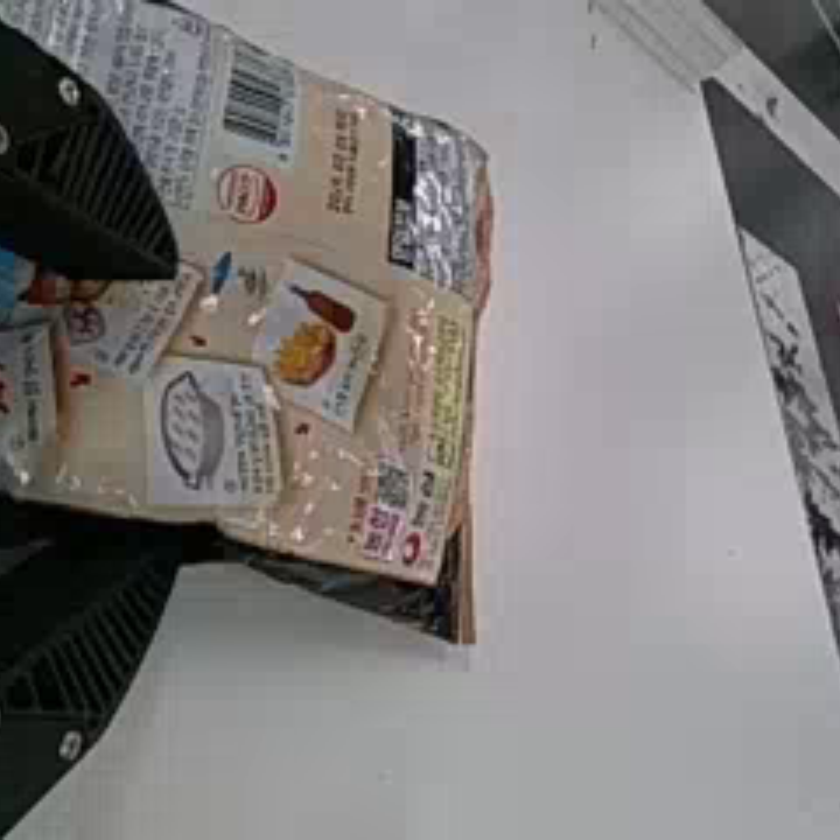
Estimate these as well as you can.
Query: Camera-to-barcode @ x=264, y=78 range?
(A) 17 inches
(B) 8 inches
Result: (B) 8 inches
